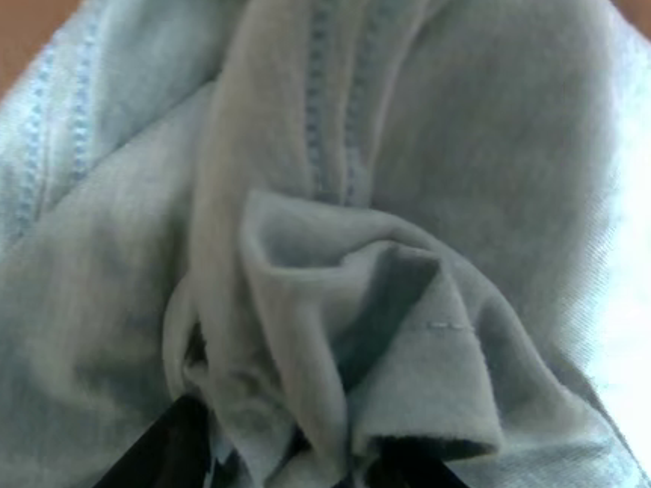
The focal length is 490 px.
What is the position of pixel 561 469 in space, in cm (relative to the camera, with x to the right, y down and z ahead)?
(4.8, 4.6, 10.5)

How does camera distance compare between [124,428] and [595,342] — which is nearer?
[124,428]

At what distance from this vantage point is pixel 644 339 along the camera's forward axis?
113mm

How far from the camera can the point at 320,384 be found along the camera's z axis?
0.270 ft

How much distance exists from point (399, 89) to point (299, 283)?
1.56 inches

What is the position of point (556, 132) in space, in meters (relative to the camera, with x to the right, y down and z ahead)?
(0.043, -0.021, 0.097)

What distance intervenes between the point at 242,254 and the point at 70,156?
1.31 inches

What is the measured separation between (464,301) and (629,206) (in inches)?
1.61

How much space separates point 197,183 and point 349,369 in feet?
0.138

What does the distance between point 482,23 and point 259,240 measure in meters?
0.057

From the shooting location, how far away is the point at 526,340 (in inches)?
3.96

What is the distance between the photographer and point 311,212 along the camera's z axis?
0.085 meters

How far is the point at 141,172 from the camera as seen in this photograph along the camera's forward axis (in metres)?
0.080

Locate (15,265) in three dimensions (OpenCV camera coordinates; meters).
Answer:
(-0.052, 0.004, 0.077)

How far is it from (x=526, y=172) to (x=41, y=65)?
8.8 centimetres

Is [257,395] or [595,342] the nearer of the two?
[257,395]

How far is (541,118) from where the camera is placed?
9.6cm

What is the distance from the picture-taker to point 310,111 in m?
0.084

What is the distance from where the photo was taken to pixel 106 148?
8.0cm

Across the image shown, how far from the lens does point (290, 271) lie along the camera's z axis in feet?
0.270
